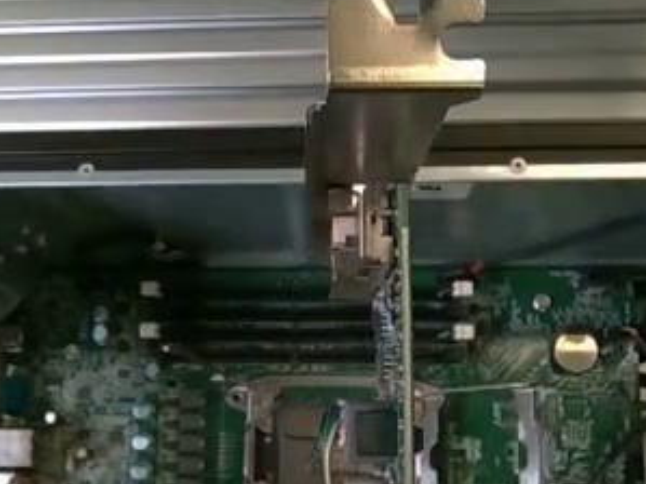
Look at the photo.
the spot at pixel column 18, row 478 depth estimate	14.6in
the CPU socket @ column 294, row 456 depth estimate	15.5in
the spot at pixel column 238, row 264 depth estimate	16.4in
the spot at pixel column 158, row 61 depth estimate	18.7in
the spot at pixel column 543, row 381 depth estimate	15.9in
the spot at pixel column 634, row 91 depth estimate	18.2in
